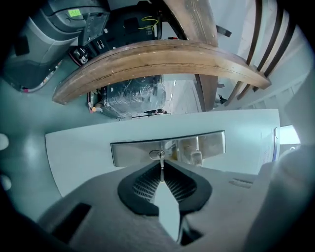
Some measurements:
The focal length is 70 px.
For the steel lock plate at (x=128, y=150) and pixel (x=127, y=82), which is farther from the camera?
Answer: Pixel (x=127, y=82)
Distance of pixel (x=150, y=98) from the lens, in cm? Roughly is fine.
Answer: ~89 cm
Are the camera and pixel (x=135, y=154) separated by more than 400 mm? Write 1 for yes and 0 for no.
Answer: 0
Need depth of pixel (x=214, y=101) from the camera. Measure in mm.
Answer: ~1047 mm
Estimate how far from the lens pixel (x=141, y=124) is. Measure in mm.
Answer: ~184 mm
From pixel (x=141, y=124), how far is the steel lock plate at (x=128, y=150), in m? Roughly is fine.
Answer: ~0.08 m
